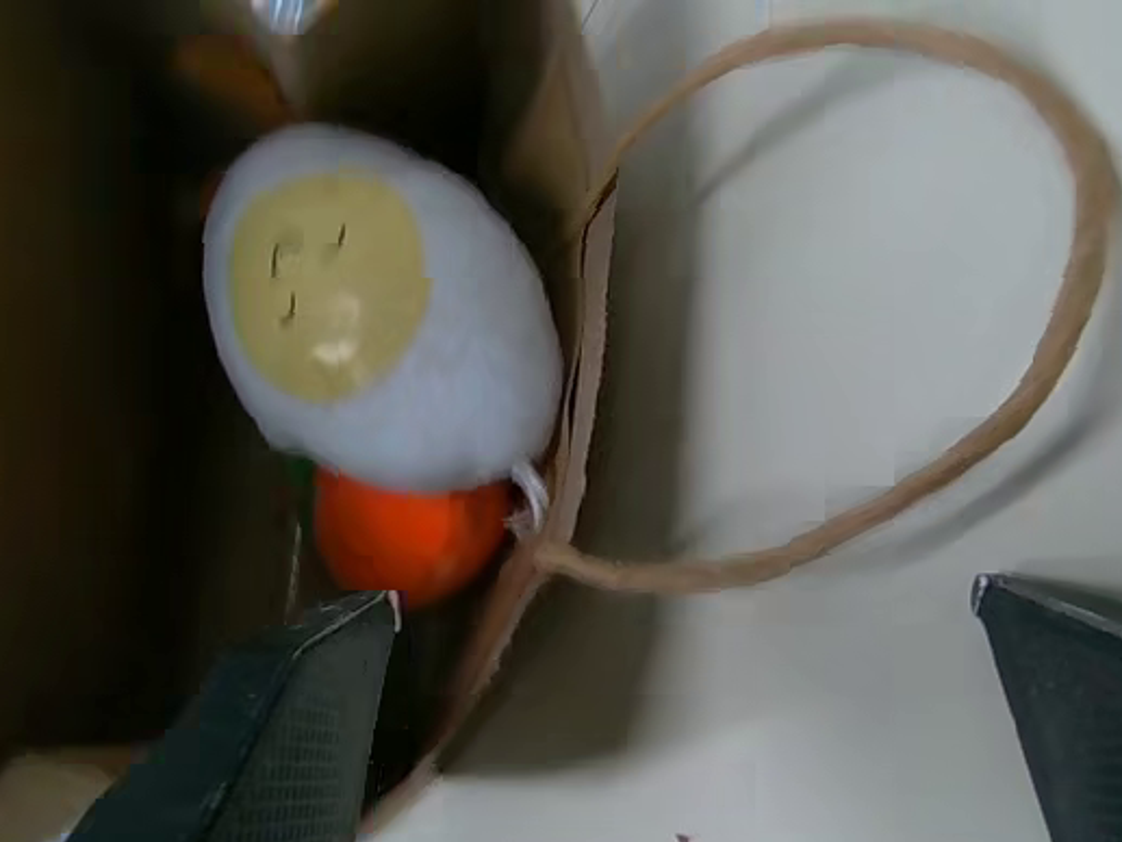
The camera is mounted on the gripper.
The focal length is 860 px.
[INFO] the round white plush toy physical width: 2.6in.
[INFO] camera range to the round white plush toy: 5.2in.
